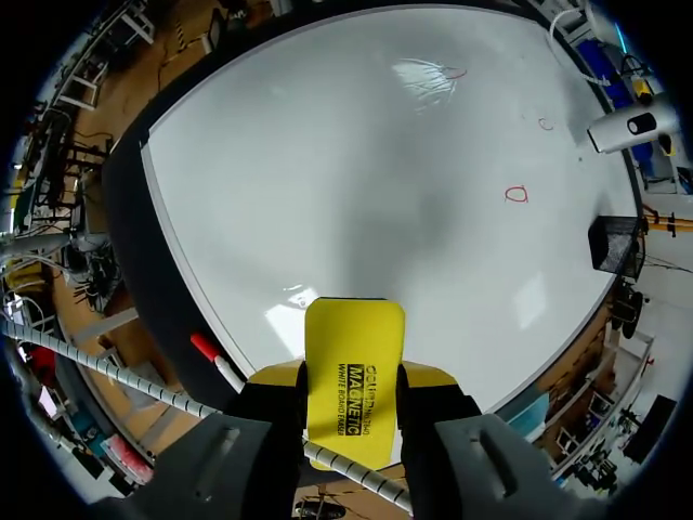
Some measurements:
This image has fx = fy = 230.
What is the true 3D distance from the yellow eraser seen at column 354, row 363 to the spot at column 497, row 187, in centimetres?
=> 22.3 cm
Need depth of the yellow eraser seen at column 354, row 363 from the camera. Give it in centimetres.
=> 9.4 cm
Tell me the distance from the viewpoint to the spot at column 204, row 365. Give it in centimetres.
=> 21.8 cm
